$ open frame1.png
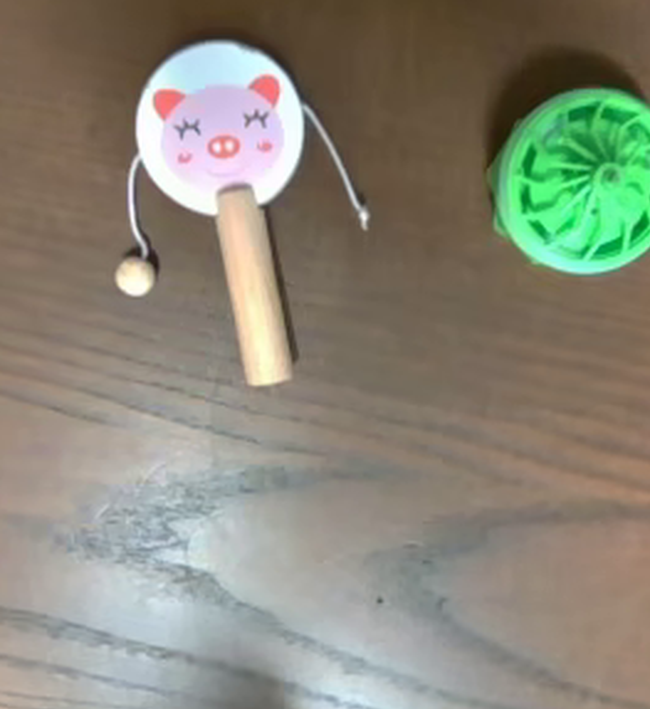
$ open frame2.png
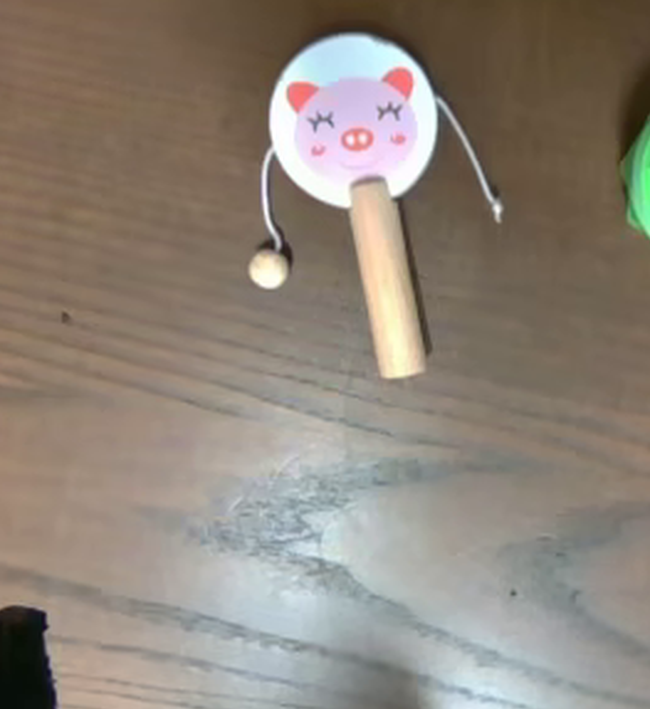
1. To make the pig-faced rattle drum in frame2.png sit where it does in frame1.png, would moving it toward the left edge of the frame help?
yes
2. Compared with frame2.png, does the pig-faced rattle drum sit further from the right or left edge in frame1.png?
right
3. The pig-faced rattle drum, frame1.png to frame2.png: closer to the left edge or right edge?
right edge
